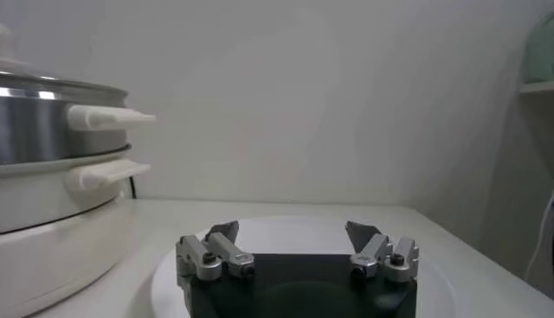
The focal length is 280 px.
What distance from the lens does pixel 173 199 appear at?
0.650 meters

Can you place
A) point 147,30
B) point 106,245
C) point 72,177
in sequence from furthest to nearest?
point 147,30, point 106,245, point 72,177

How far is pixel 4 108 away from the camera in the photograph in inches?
8.99

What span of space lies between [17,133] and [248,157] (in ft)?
1.398

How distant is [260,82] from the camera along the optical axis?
2.005 feet

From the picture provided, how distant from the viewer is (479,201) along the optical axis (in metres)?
0.665

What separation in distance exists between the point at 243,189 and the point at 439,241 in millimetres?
398

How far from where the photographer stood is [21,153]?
240mm

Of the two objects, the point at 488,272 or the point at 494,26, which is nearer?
the point at 488,272

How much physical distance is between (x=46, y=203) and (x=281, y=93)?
17.93 inches

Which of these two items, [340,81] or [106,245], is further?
[340,81]

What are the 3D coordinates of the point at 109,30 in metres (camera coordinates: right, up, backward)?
(-0.362, 0.275, -0.596)

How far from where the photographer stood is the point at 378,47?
60.1cm

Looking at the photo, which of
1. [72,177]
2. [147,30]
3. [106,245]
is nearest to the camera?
[72,177]

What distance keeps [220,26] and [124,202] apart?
0.410 meters

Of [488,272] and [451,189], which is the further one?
[451,189]

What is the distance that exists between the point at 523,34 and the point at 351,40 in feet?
1.211

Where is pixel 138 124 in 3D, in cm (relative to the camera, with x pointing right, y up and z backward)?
(-16.1, 4.1, -32.0)

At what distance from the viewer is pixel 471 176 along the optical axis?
65.4cm

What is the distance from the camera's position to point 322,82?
61.2cm

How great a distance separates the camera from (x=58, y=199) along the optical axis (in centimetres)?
27.1

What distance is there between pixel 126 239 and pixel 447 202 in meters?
0.667

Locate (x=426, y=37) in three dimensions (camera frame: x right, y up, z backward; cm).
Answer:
(31.1, 26.1, -59.9)
